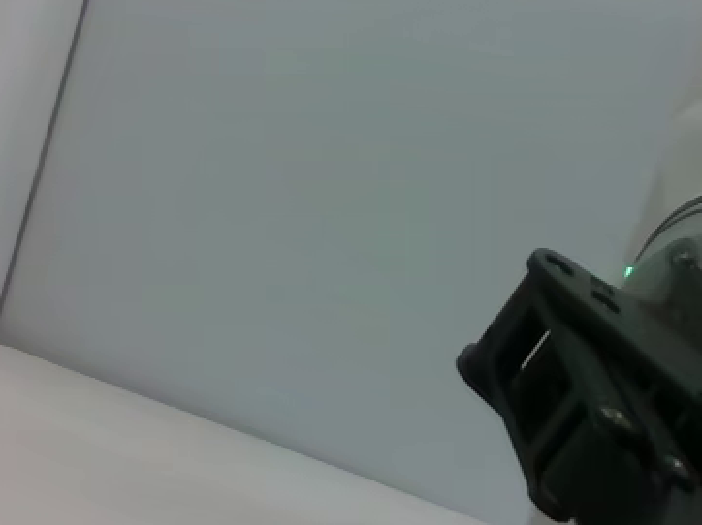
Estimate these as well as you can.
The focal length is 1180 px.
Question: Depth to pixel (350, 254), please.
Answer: approx. 761 millimeters

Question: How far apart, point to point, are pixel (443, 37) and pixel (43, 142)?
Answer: approx. 276 millimeters

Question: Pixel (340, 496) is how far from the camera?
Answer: approx. 723 millimeters

